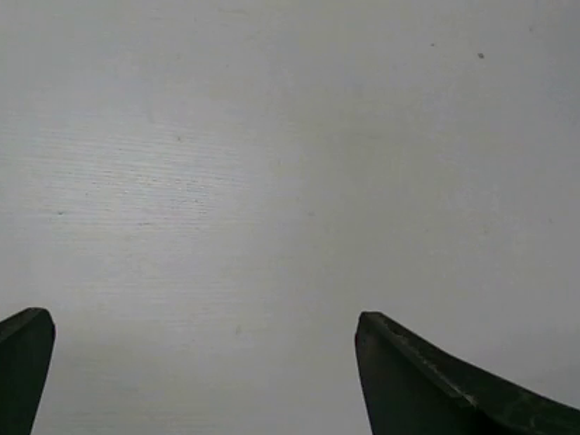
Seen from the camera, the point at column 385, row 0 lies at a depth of 56.0cm.
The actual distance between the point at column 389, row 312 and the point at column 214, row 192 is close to 18.9cm.
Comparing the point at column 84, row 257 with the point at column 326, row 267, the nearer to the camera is the point at column 84, row 257.
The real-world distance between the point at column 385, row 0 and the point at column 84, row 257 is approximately 37.4cm.
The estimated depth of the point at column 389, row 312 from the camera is 50.2cm.
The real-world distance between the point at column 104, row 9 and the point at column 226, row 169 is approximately 16.9cm.
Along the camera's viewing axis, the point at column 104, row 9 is 46.1cm out.
